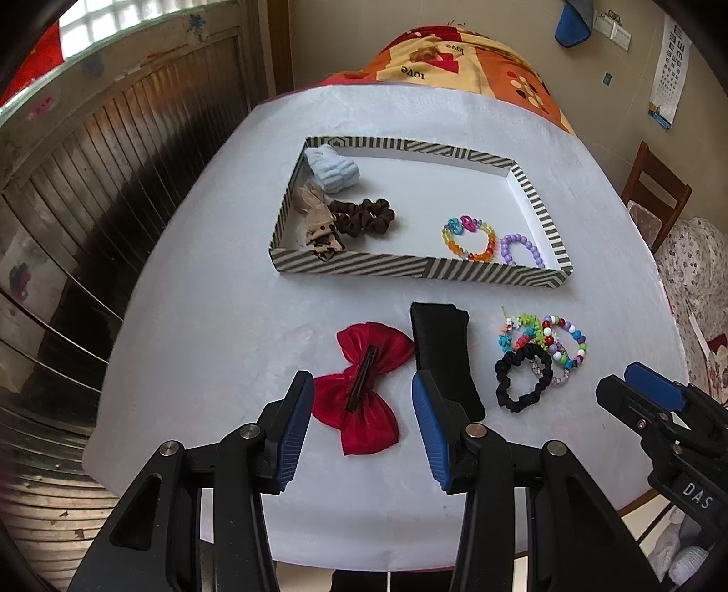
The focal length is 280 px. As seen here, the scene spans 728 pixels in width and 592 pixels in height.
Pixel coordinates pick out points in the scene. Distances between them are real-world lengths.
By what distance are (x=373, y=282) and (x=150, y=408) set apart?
257 mm

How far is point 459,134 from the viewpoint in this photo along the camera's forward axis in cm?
42.0

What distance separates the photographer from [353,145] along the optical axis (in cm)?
36.5

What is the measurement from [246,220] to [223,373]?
7.42 inches

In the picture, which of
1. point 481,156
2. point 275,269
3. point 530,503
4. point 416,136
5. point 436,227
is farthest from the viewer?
point 416,136

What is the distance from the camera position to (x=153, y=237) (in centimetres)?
38.9

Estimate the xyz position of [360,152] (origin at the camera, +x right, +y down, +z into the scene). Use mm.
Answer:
(-6, -229, 375)

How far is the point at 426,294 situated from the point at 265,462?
23.0 cm

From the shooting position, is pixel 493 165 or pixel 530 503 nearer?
pixel 530 503

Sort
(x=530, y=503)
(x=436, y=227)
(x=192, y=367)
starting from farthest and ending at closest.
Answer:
(x=436, y=227) > (x=192, y=367) > (x=530, y=503)

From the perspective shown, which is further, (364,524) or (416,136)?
(416,136)

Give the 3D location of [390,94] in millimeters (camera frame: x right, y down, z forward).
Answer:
(51, -410, 431)

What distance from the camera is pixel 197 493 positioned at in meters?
0.06

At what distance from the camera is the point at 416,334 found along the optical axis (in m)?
0.23

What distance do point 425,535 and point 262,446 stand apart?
187 mm

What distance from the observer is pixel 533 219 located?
329 millimetres

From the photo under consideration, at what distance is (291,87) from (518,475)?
3.389ft

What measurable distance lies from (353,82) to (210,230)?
41.7 centimetres

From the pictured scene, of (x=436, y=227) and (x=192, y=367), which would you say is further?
(x=436, y=227)

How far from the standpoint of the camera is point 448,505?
0.583ft

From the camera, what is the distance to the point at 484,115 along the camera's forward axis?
16.63 inches

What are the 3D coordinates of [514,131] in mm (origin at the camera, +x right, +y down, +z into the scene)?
(305, -352, 424)

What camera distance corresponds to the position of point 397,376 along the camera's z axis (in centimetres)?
23.1
